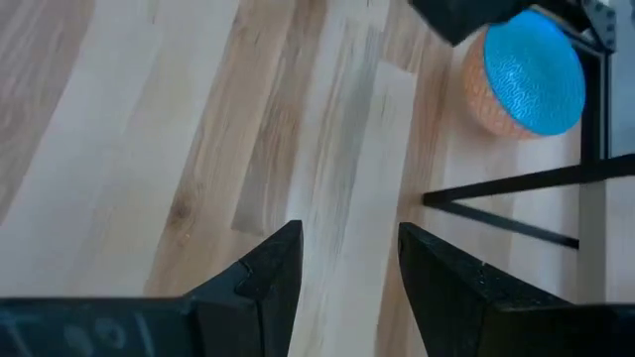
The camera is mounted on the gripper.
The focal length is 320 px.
### how far away is the point at (129, 69) from the blue bowl near (532, 84)
A) 13.2in B) 1.3in C) 6.1in D) 2.8in
A) 13.2in

### which is deeper the point at (59, 198) or the point at (547, 90)
A) the point at (547, 90) B) the point at (59, 198)
A) the point at (547, 90)

### what's the real distance the point at (59, 198) to the point at (295, 241)
A) 13.1in B) 7.9in C) 4.7in
B) 7.9in

### please estimate depth for the blue bowl near (532, 84)
A) 22.6in B) 5.6in C) 2.8in D) 11.2in
D) 11.2in

### Camera distance of the point at (295, 241)?
A) 3.5in B) 1.7in
A) 3.5in

### does the point at (561, 252) exceed 30in in distance from the camera
A) No B) Yes
A) No

### I need to know: is the point at (311, 254) nearer the camera than the point at (554, 222) is?
A) No B) Yes
B) Yes

